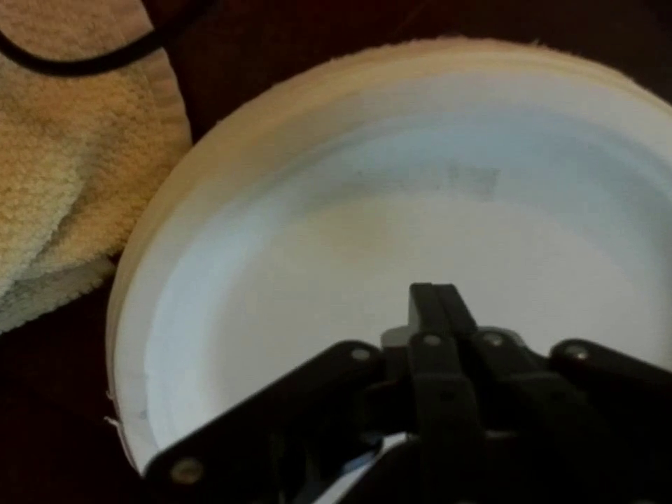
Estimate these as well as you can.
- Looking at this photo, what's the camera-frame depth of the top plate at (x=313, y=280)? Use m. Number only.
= 0.194
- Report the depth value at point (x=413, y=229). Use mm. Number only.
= 186
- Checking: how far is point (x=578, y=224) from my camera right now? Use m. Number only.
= 0.186
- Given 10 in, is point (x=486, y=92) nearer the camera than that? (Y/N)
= Y
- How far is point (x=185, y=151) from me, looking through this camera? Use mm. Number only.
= 178
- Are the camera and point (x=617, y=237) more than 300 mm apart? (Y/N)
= N
